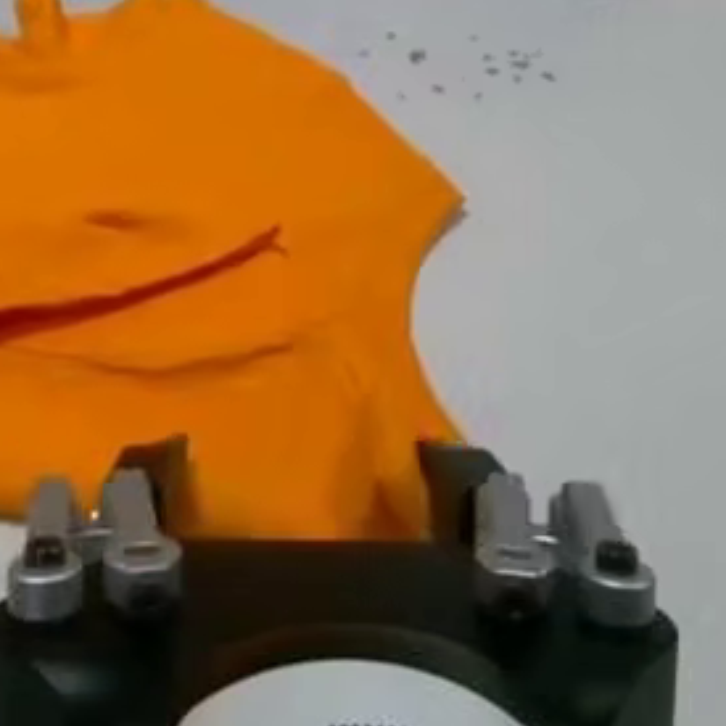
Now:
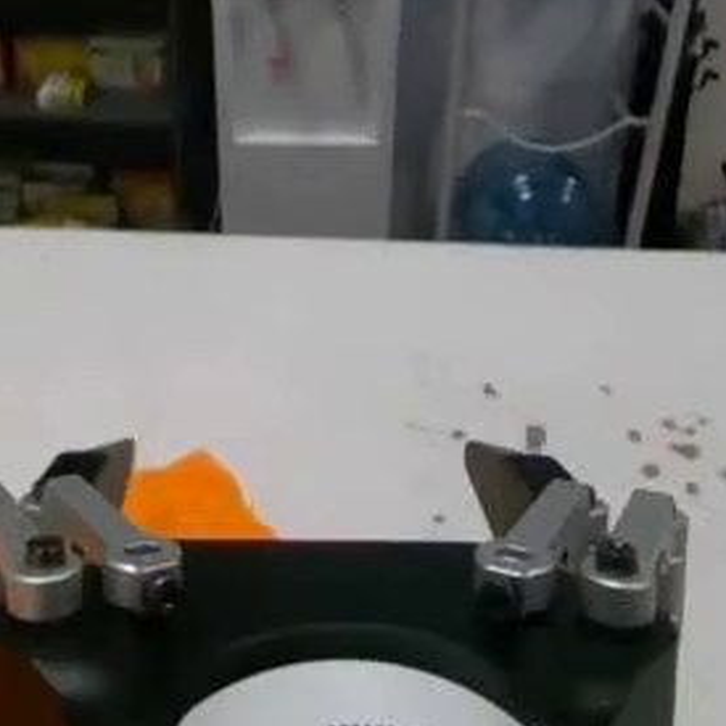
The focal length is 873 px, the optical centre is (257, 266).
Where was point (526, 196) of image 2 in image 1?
hidden
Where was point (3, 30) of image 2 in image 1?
out of view
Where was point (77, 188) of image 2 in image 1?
hidden
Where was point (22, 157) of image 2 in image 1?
hidden
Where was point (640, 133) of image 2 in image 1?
out of view
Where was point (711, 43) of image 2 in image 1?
out of view
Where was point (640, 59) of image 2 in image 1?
out of view
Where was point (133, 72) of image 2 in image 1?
out of view
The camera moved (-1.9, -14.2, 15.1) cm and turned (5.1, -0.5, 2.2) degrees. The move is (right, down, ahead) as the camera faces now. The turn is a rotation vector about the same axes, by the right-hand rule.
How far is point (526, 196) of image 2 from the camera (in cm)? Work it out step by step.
Same point in image 1: hidden, so can't triangulate
Depth by eye ~ 155.5 cm
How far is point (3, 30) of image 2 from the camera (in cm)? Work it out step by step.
Same point in image 1: out of view, so can't triangulate
Depth by eye ~ 177.3 cm
